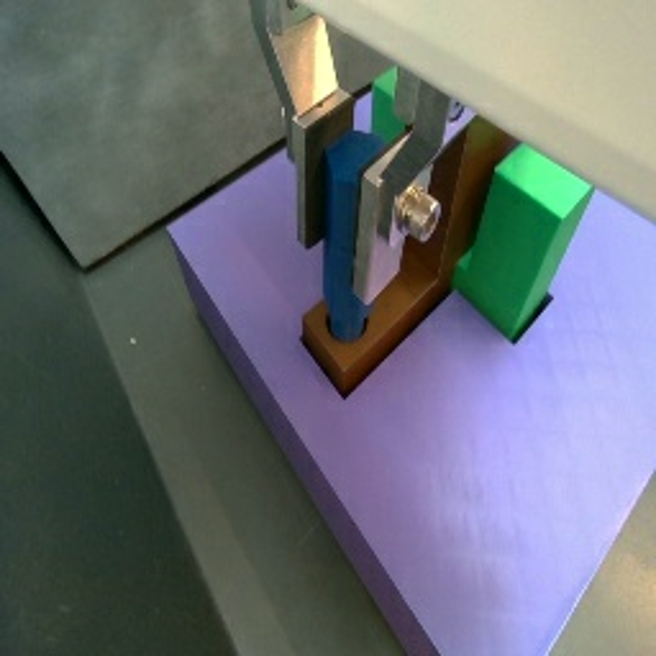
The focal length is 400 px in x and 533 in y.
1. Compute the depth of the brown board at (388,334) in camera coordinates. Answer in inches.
Roughly 7.2 in.
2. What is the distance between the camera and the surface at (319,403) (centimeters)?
Roughly 17.7 cm from the viewpoint.
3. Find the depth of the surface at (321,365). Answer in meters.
Its depth is about 0.186 m.
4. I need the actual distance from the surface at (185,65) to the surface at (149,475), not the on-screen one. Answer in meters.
Approximately 0.237 m.
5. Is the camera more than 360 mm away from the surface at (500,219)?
no
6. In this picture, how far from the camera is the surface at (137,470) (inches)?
About 8.1 in from the camera.
